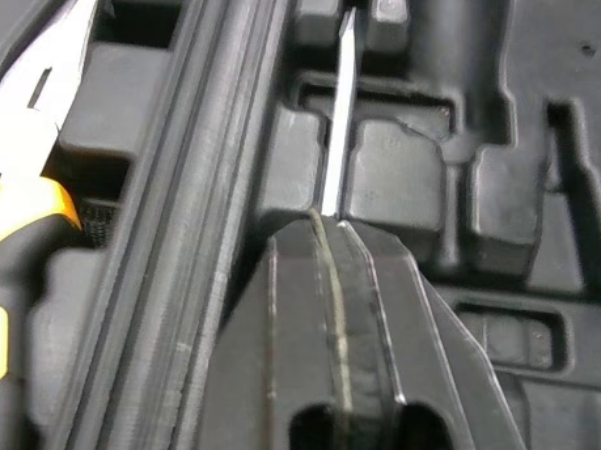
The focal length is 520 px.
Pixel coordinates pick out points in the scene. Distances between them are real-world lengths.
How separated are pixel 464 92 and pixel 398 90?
0.02 meters

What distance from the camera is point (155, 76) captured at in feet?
0.38

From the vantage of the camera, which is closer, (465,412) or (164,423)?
(465,412)

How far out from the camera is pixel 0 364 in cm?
8.4

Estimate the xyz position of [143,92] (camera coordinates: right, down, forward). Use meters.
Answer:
(-0.035, -0.029, 0.114)

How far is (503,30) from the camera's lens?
0.13m

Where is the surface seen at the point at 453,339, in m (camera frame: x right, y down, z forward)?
(0.019, 0.014, 0.062)

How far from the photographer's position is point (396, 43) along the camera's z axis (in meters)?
0.12

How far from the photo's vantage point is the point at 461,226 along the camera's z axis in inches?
4.07

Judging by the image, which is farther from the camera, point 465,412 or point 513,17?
point 513,17

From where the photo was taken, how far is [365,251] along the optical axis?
0.244 ft

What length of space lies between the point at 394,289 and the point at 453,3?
0.338 feet

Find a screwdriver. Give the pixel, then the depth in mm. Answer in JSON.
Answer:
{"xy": [338, 122], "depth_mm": 111}

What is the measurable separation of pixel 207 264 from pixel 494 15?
99mm

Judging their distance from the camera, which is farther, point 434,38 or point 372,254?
point 434,38

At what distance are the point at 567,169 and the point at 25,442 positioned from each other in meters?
0.11

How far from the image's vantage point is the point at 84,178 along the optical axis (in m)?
0.11

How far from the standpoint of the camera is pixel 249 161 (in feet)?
0.33
